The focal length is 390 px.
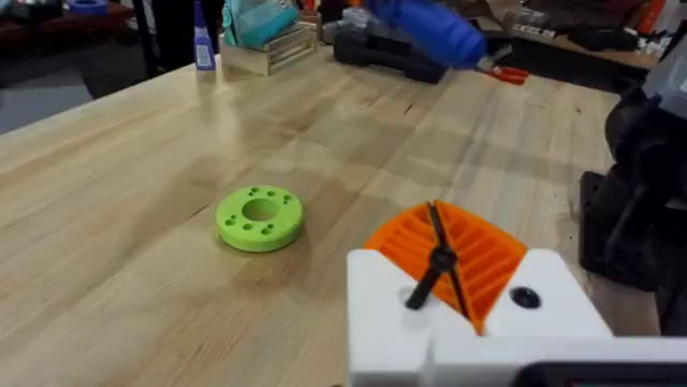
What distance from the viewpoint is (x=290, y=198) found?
430mm

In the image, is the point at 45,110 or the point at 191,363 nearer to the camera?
the point at 191,363

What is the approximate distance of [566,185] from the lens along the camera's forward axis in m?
0.530

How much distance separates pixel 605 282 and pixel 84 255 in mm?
510

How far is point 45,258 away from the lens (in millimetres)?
360

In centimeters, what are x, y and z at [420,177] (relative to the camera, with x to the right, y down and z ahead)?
(10.5, -2.6, 51.5)

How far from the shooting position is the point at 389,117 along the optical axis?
649 mm

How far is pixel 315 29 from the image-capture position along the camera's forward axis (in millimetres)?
852

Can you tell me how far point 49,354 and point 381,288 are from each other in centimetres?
30.1

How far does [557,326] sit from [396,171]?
1.407ft

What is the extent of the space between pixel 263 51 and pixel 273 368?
58.7 centimetres

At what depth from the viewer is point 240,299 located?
1.122 feet

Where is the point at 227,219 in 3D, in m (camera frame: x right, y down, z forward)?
(-0.114, 0.022, 0.392)

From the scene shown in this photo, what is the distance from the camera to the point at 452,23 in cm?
36.1

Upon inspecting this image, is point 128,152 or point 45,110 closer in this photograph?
point 128,152

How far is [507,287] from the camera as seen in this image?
11.5cm

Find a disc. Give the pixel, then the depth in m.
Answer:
(260,218), 0.421 m

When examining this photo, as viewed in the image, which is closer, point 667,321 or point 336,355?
point 336,355

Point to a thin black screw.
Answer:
(432, 273)
